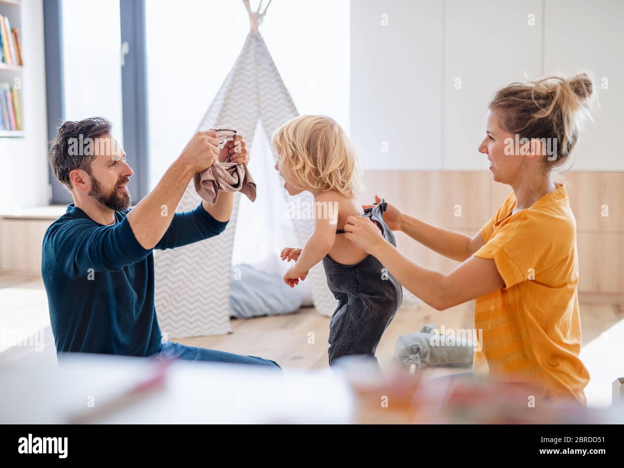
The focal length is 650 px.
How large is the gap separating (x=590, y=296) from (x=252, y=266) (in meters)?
1.92

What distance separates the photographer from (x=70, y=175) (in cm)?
150

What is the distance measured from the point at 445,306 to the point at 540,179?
317mm

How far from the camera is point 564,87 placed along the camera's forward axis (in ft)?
3.97

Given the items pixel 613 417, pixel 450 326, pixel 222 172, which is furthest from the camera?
pixel 450 326

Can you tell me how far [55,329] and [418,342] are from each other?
1.59m

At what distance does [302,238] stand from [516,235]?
93.4 inches

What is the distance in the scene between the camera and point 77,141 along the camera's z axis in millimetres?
1491

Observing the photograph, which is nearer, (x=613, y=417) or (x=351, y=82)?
(x=613, y=417)

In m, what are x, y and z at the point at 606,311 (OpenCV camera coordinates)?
(1.55, 0.41, 3.43)

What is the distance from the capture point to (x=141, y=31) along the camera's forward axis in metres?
4.31

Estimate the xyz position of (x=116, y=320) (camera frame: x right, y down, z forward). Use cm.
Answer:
(-43, 19, 145)

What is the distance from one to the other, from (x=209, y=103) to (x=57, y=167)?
9.16 feet

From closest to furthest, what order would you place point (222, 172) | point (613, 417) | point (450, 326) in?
point (613, 417) < point (222, 172) < point (450, 326)

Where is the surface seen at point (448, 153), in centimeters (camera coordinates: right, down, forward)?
(78, -46, 375)

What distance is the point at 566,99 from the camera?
1205 millimetres

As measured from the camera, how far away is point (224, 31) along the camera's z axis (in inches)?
163

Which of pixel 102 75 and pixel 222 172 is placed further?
pixel 102 75

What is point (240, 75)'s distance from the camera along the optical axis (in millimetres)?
3402

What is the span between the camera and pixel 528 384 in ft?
3.79

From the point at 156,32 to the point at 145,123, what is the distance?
1.96 feet

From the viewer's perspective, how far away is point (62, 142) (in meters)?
1.49

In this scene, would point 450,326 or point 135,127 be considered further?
point 135,127
